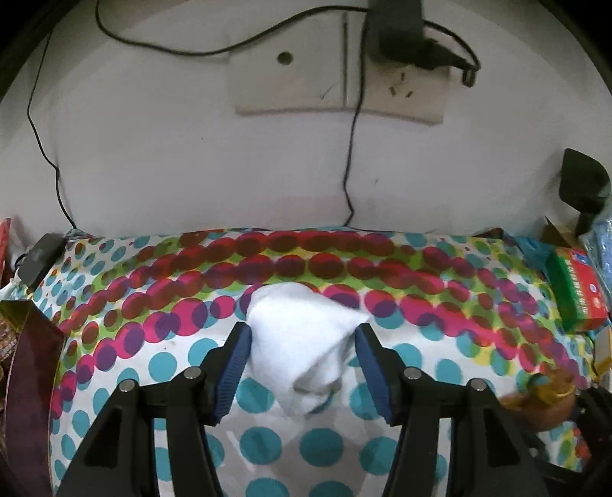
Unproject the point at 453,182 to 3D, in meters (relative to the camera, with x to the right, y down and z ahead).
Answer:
(0.146, -0.078, 0.182)

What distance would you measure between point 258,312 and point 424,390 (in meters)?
0.085

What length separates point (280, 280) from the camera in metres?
0.184

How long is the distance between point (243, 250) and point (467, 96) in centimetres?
24.6

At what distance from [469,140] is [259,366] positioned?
241mm

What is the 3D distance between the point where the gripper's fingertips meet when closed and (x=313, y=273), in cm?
6.3

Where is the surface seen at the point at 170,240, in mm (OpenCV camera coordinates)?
(-143, -25, 225)

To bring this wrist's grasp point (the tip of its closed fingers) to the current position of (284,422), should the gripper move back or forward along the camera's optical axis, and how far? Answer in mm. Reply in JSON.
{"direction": "back", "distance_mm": 20}

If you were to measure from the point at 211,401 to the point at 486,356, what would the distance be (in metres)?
0.178

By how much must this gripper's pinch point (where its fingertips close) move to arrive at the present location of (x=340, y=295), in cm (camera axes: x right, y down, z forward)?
(2.8, -1.1, 4.1)

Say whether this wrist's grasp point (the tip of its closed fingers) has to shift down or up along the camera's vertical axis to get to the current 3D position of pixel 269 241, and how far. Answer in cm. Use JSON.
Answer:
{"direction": "up", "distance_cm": 5.5}

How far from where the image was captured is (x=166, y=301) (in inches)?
6.68

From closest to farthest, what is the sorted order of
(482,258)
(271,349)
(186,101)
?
(271,349), (186,101), (482,258)

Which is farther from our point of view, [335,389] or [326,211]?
[326,211]

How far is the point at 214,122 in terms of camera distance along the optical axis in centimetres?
15.5

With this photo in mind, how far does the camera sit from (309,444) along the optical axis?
10.1 centimetres

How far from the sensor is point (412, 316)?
155 millimetres

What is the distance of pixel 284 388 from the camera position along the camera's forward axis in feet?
0.345

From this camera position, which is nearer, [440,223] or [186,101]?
[186,101]

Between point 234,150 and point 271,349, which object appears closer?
point 271,349

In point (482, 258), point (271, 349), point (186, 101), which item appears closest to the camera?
point (271, 349)

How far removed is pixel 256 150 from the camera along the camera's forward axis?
0.175m

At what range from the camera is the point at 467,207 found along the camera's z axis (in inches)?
7.87

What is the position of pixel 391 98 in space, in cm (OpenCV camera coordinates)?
(6.6, -12.2, 13.3)

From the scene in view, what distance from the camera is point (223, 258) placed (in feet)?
0.665

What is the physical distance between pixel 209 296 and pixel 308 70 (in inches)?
7.30

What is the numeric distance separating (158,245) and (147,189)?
0.203 feet
